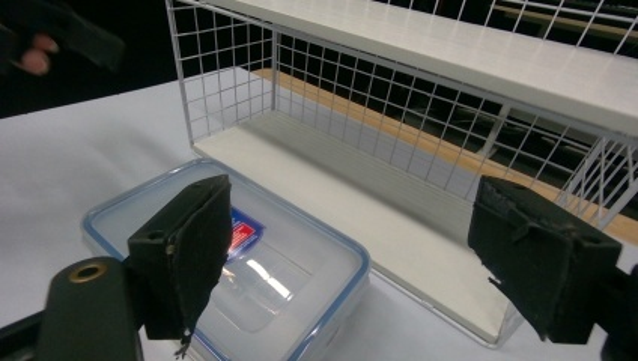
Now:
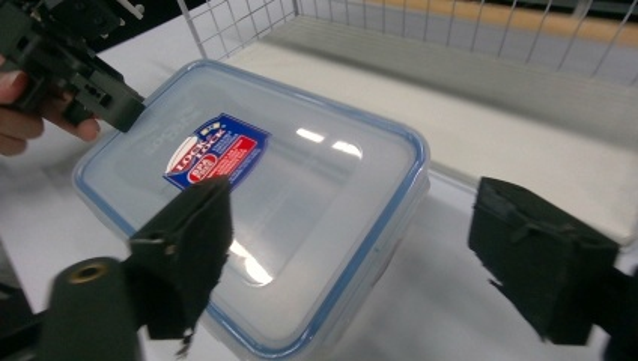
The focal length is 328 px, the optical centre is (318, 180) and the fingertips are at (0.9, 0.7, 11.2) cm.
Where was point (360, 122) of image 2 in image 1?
[325, 230]
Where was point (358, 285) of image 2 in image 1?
[318, 343]
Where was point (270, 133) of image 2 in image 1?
[265, 226]
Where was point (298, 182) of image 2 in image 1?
[281, 268]
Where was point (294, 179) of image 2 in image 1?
[278, 265]
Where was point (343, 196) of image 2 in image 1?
[311, 284]
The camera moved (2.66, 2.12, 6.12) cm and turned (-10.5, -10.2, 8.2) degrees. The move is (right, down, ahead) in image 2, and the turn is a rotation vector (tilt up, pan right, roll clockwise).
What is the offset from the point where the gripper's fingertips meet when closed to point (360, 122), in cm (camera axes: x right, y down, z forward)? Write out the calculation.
In image 1: (325, 230)
Lens distortion: small
Corrected for the turn = (325, 230) rotated by (10.5, 10.2, -8.2) degrees = (387, 164)
Disparity in y = 164 - 122 = 42 px
Pixels from centre = 164 - 180 = -16 px
Depth = (focal length × move down - pixels from centre × move ahead) / disparity = (328 × 2.12 - (-16) × 6.12) / 42 = (695.36 - (-97.92)) / 42 = 793.28 / 42 = 18.9 cm
Right of the camera = (x - centre x) × depth / focal length = (360 - 318) × 18.9 / 328 = 2.4 cm
Down from the camera = (y - centre y) × depth / focal length = (122 - 180) × 18.9 / 328 = -3.3 cm
From the fingertips = (right, down, depth) - fingertips = (2.4, -3.3, 18.9) - (0.9, 0.7, 11.2) = (1.5, -4.0, 7.7) cm
Between the fingers? no
